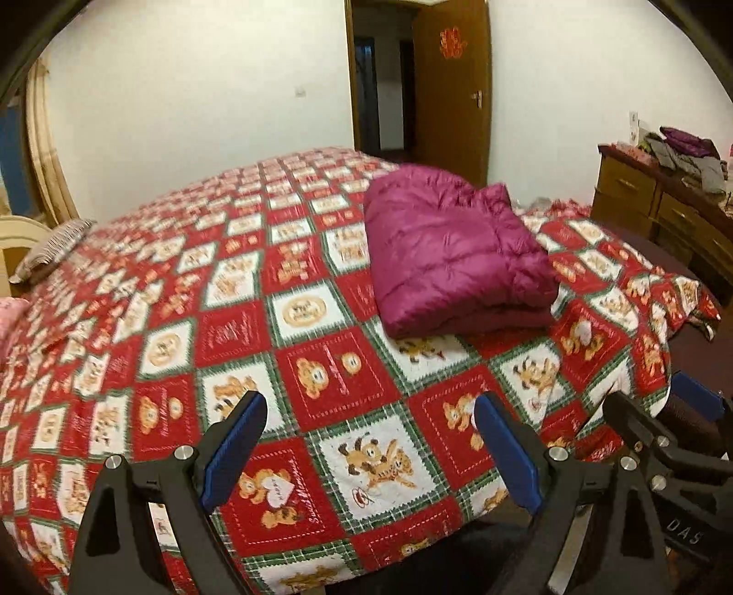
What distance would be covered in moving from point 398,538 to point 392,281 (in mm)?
244

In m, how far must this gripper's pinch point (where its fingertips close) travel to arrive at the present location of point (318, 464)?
0.12

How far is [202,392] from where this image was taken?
9.42 inches

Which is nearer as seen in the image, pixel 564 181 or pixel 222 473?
pixel 222 473

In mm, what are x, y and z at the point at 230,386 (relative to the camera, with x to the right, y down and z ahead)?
(-138, 70, 246)

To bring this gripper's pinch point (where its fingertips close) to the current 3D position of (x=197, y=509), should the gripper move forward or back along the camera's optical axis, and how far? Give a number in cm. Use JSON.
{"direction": "back", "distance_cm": 8.4}

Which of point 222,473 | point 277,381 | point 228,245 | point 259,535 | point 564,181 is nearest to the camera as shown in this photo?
point 222,473

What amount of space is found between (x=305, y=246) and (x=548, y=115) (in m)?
1.99

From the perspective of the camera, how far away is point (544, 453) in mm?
67

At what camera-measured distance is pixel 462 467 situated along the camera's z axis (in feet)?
0.69

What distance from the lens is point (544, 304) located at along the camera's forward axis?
0.27 metres

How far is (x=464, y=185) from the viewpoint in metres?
0.40

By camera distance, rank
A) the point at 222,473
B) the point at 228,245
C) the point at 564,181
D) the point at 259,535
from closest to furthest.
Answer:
the point at 222,473 → the point at 259,535 → the point at 228,245 → the point at 564,181

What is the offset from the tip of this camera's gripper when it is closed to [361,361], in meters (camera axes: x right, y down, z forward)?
(-0.008, 0.010, 0.139)

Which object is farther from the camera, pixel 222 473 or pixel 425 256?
pixel 425 256

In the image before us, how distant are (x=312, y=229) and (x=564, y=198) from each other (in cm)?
184.9

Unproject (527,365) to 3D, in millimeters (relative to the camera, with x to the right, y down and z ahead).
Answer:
(169, 54, 266)

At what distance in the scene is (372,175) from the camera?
750mm

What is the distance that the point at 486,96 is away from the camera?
5.182 feet

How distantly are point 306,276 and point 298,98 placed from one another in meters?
2.23

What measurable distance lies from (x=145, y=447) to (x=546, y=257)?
0.47 m

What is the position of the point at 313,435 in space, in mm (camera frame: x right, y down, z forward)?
(-48, 102, 219)

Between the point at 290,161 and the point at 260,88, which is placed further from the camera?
the point at 260,88

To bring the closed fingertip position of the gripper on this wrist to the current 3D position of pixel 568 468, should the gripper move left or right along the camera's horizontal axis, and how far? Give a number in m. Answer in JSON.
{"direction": "right", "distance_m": 0.058}

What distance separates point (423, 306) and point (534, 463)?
0.20 m

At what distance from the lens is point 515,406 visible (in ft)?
0.79

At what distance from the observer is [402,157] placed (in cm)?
368.2
